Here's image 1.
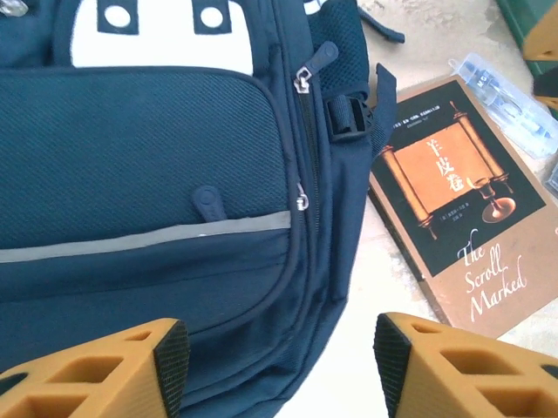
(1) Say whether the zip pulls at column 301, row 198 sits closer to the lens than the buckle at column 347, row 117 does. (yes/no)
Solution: Yes
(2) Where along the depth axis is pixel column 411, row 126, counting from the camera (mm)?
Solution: Roughly 294 mm
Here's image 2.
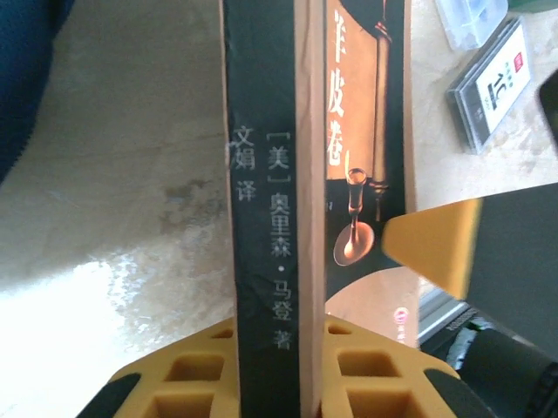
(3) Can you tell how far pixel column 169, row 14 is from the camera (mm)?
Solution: Roughly 124 mm
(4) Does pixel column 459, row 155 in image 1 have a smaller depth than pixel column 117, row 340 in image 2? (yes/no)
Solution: No
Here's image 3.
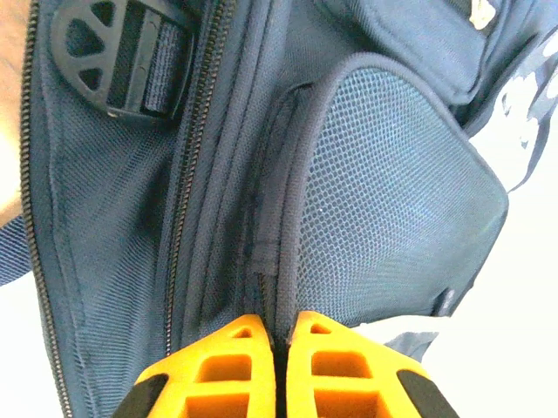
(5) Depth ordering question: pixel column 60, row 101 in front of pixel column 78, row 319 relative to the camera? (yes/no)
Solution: Yes
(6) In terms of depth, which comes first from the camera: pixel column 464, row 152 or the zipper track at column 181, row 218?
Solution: The zipper track at column 181, row 218
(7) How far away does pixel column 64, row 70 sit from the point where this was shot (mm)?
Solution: Roughly 82 mm
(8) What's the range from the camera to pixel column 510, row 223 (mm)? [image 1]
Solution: Roughly 291 mm
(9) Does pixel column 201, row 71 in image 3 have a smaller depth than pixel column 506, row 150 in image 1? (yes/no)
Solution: Yes
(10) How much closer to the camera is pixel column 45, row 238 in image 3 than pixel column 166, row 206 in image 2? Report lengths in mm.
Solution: 43 mm
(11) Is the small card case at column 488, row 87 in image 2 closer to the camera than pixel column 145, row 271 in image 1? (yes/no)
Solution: No
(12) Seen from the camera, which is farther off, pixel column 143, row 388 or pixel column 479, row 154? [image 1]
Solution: Pixel column 479, row 154
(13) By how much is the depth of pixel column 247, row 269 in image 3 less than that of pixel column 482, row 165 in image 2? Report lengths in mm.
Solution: 173 mm
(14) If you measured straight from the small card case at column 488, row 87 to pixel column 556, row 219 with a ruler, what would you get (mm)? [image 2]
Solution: Roughly 163 mm
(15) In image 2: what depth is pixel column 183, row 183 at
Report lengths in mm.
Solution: Roughly 139 mm
